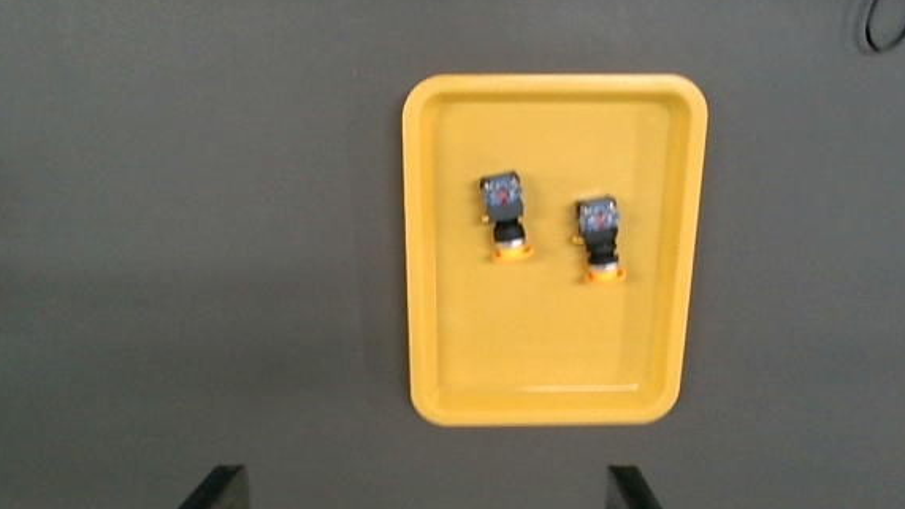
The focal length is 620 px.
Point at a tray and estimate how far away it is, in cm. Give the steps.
Location: (517, 341)
Edges: (554, 75), (554, 424)
Size in pixels = 424 - 75 = 349 px
Physical size ≈ 33.5 cm
Depth = focal length × physical size / size in pixels = 620 × 33.5 / 349 = 59.5 cm
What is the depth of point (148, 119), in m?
0.56
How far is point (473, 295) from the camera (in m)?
0.60
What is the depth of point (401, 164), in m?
0.57
